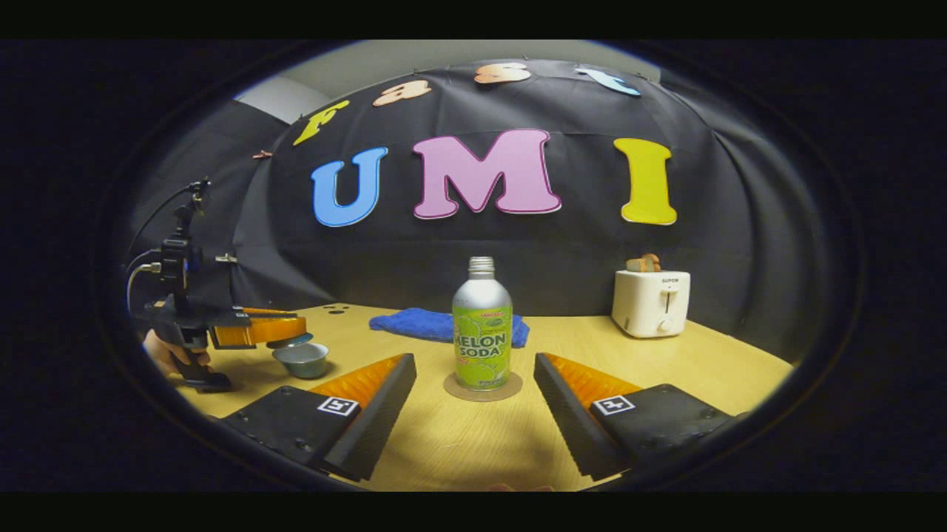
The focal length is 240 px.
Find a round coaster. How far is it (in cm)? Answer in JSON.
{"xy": [507, 390], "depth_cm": 26.8}
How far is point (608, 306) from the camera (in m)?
0.598
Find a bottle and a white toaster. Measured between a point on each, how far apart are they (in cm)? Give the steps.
Bottle: at (482, 307), depth ≈ 24.9 cm
White toaster: at (652, 292), depth ≈ 38.5 cm
Gap across the image ≈ 35.9 cm
Depth gap = 38.5 − 24.9 = 13.6 cm
Distance = √(gap across the image² + depth gap²) = √(35.9² + 13.6²) = 38.4 cm
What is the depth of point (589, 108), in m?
0.464
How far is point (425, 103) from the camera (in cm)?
55.1
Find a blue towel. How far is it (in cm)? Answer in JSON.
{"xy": [422, 324], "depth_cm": 51.8}
